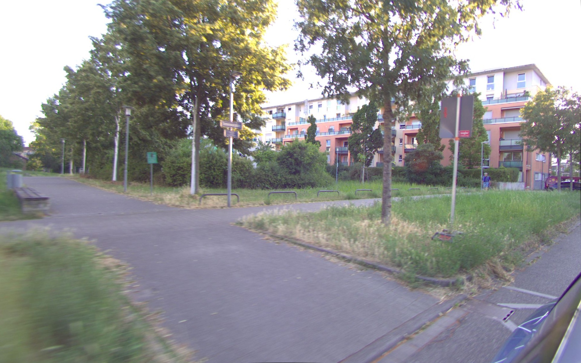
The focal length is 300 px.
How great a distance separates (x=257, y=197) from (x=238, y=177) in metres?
5.84

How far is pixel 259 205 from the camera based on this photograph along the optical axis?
10.9 metres

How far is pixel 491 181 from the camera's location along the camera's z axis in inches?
1039

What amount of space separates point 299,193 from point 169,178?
10.2 meters

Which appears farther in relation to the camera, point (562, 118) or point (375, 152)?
point (375, 152)

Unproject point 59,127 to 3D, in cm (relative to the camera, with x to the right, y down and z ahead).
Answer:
(-2052, -442, 2712)

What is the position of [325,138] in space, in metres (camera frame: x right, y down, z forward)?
(7.48, -7.33, 58.52)

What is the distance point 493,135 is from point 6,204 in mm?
49538

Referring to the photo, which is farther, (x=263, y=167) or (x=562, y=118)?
(x=562, y=118)

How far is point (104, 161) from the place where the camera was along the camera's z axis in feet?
96.6

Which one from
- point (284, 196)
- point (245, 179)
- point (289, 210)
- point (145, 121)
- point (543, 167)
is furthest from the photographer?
point (543, 167)

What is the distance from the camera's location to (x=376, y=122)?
55673 mm

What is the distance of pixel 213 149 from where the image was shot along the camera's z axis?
2060 cm

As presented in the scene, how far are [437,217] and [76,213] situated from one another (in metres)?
9.85

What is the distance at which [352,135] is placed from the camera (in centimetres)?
4775

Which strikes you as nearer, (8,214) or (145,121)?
(8,214)

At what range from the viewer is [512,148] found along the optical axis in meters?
42.0

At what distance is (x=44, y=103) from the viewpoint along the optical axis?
26.7 metres

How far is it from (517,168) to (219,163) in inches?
1342

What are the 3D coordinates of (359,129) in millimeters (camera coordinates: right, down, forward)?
(11814, -7662, 48643)

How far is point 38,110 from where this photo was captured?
26.3 m

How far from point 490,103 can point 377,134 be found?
51.9 feet

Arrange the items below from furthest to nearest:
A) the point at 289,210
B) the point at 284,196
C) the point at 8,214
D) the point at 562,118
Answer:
the point at 562,118 > the point at 284,196 > the point at 289,210 > the point at 8,214
